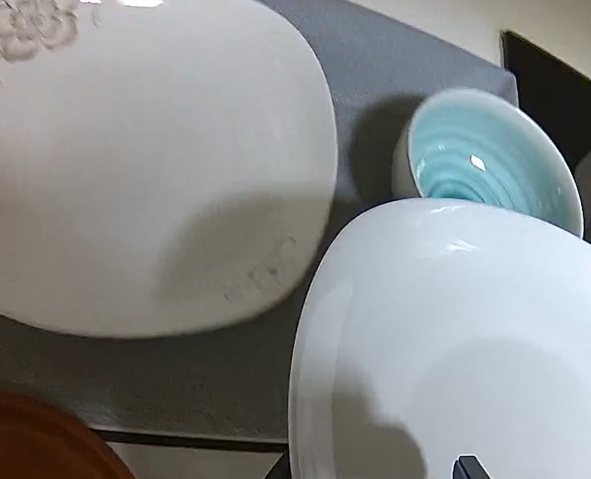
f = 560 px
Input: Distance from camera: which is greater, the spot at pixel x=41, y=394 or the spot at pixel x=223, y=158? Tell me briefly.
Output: Probably the spot at pixel x=223, y=158.
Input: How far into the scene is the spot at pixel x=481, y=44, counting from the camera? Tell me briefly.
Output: The camera is 421 millimeters from the spot at pixel x=481, y=44.
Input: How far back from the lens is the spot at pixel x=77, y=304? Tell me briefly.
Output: 215 millimeters or so.
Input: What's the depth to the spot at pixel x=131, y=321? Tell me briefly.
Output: Somewhere near 219 millimeters.
